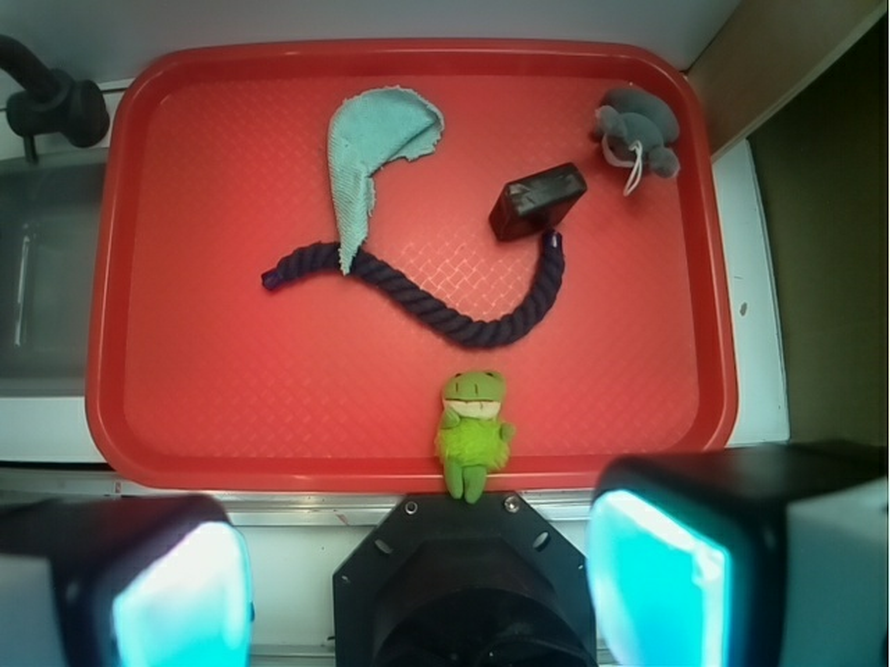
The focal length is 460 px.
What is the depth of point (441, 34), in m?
0.31
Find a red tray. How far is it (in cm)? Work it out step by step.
Pixel: (152, 403)
Endpoints: (96, 267), (722, 267)
Apparent size = 722 - 96 = 626 px
Physical size ≈ 41.0 cm
Distance from the camera = focal length * physical size / apparent size = 460 * 41.0 / 626 = 30.1 cm
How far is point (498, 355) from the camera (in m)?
0.30
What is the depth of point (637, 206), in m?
0.31
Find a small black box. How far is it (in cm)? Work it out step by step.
Pixel: (537, 200)
Endpoints: (488, 220), (586, 185)
Apparent size = sqrt((586 - 488)^2 + (220 - 185)^2) = 104 px
Physical size ≈ 6.4 cm
Distance from the camera = focal length * physical size / apparent size = 460 * 6.4 / 104 = 28.3 cm
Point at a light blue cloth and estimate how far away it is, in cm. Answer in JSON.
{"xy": [373, 154], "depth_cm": 30.5}
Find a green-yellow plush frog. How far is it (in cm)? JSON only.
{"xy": [473, 424], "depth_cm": 26.3}
